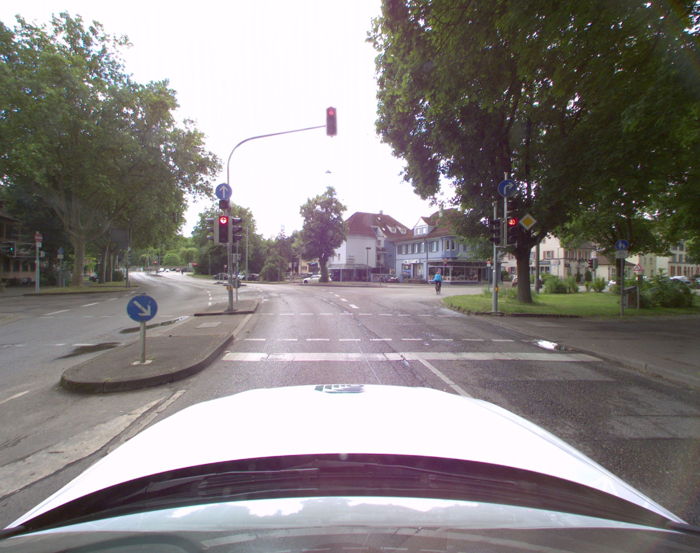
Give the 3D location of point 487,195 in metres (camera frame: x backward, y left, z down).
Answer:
(-14.76, -6.51, -3.85)

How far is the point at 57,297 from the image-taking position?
17.9 m

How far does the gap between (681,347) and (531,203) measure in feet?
29.8

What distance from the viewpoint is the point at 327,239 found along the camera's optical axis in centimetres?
3729

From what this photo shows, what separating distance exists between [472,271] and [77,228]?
45932 mm

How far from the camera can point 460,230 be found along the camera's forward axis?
1527 cm

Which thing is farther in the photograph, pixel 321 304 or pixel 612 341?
pixel 321 304

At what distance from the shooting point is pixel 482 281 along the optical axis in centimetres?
4187

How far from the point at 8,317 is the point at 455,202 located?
19.9 metres

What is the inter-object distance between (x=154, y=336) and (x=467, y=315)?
986cm

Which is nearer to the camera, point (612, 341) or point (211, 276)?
point (612, 341)

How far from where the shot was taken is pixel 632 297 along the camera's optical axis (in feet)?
40.2

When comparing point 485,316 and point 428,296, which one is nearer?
point 485,316

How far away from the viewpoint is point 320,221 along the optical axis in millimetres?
33612

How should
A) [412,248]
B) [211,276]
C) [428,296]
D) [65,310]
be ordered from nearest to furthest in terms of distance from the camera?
[65,310], [428,296], [412,248], [211,276]

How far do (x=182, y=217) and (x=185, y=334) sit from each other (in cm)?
3421

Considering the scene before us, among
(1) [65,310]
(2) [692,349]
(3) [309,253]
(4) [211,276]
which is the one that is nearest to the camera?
(2) [692,349]

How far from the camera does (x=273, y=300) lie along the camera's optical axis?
15.8 meters

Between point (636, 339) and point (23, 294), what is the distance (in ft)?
101

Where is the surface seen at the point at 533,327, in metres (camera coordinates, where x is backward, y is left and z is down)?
(-8.77, -5.09, 1.40)

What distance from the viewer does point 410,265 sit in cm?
5658

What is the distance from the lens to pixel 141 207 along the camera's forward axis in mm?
31237

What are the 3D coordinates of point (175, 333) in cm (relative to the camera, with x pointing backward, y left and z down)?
(-738, 437, 139)
